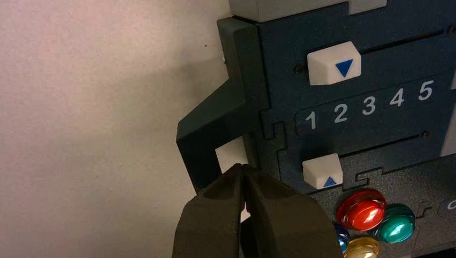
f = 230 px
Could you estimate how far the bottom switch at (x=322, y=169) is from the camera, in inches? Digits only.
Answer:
4.6
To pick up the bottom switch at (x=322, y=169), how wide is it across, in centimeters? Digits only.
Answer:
1.9
